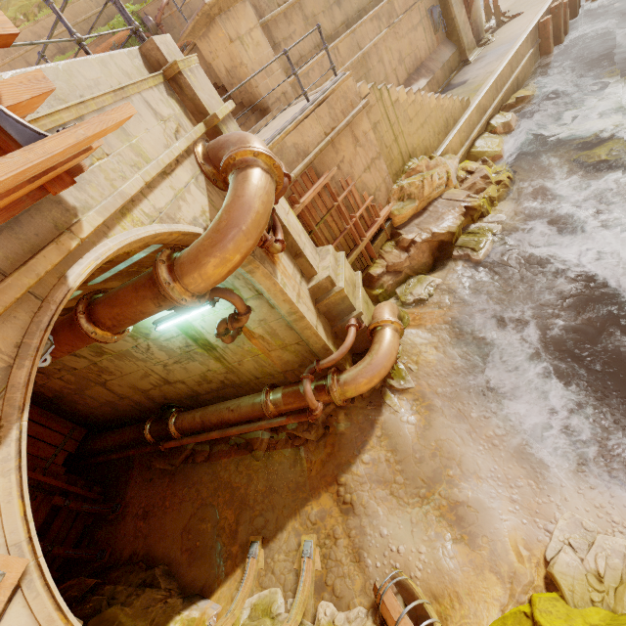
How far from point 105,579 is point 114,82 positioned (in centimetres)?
883

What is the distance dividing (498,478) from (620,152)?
925cm

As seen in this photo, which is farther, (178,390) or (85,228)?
(178,390)

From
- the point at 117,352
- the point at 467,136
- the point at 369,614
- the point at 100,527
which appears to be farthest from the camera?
the point at 467,136

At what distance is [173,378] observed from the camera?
7.08 meters

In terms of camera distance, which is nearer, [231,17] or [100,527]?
[231,17]

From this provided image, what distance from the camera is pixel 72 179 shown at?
2172mm

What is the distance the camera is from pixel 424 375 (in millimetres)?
6426

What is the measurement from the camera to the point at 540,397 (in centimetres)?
553

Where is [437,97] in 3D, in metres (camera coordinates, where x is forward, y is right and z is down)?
(9.47, 3.77, -6.52)

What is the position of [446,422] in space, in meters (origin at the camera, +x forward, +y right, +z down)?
(5.62, 2.40, 1.96)

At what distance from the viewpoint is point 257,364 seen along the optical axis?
6.45 metres

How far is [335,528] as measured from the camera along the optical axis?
5.27 metres

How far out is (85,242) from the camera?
2.37 metres

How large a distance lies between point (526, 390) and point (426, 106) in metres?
8.27

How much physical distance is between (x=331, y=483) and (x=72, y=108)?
245 inches

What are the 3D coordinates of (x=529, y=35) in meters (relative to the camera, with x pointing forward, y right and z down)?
(12.91, 8.94, -11.44)

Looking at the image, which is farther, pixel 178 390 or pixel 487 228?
pixel 487 228

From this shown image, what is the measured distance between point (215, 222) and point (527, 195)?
30.5 ft

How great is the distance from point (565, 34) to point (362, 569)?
2259cm

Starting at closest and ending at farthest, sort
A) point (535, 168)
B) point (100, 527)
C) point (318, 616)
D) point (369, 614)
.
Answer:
point (369, 614) < point (318, 616) < point (100, 527) < point (535, 168)

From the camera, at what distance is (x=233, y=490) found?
671cm

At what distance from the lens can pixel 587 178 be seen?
8305mm
